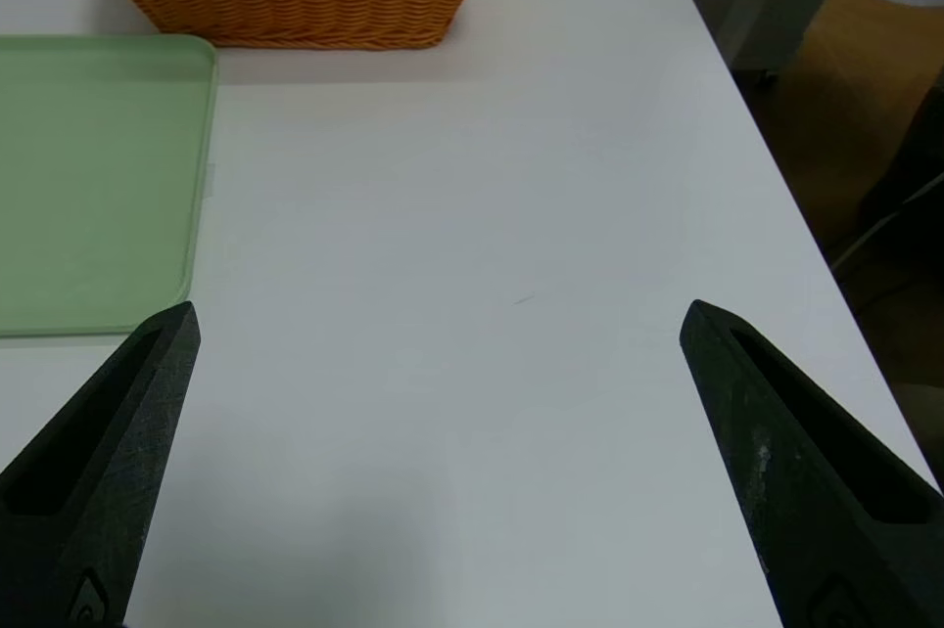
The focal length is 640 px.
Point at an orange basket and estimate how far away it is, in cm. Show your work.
Position in the image: (393, 23)
Edge pixels: (152, 21), (451, 21)
Apparent span = 451 - 152 = 299 px
Real span ≈ 22.5 cm
Distance = focal length · real span / apparent span = 640 · 22.5 / 299 = 48.2 cm
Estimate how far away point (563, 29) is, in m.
0.519
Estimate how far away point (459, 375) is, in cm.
35.3
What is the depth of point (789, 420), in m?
0.085
